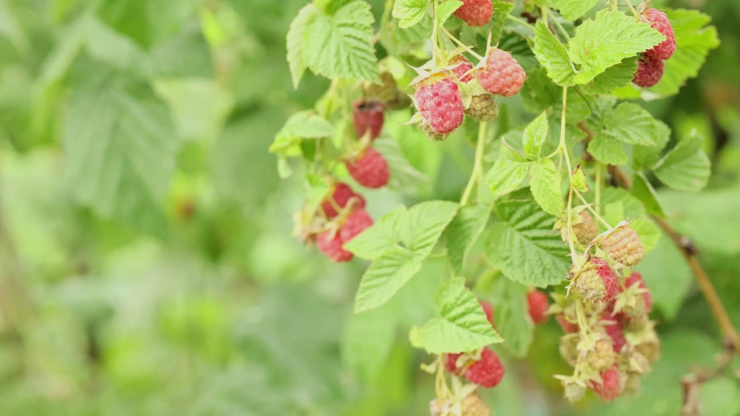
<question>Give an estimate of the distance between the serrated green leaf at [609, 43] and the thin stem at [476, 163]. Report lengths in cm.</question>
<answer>Straight line: 7.7 cm.</answer>
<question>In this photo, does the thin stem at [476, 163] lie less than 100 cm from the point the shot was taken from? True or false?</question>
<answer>True</answer>
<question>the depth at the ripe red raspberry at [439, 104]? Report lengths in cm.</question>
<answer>Looks like 36.3 cm.</answer>
